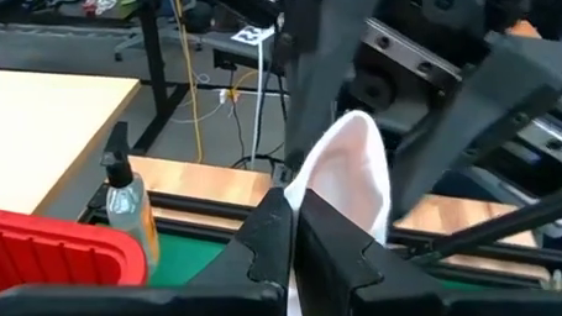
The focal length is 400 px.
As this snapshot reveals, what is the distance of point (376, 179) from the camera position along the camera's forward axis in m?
0.12

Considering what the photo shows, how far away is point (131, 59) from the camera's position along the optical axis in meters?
2.97

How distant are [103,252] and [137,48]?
3082 millimetres

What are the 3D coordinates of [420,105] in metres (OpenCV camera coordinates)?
(0.064, -0.024, 0.190)

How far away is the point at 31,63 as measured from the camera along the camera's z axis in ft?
9.48

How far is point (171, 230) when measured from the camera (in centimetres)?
64.0

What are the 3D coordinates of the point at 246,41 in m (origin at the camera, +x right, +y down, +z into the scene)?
(-0.085, -0.283, 0.956)

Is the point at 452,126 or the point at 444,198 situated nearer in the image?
the point at 452,126

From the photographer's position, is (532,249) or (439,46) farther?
(532,249)

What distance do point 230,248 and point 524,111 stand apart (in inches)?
5.48

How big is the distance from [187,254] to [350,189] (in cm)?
53.4

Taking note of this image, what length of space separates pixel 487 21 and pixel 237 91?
2.58 m

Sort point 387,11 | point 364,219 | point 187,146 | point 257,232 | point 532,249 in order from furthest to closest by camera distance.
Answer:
point 187,146 → point 532,249 → point 387,11 → point 364,219 → point 257,232

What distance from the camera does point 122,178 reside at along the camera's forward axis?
491 millimetres

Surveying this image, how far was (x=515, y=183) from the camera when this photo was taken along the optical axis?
0.20 metres

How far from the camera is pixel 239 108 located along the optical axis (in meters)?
2.53

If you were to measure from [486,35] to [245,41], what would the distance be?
0.84m

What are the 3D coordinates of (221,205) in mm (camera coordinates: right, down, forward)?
(-102, 81, 680)

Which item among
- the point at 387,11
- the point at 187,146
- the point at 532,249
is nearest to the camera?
the point at 387,11

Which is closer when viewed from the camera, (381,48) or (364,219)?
(364,219)

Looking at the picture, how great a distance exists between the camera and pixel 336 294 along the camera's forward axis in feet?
0.23

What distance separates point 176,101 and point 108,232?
227.9cm

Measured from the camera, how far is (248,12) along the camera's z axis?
7.77 inches
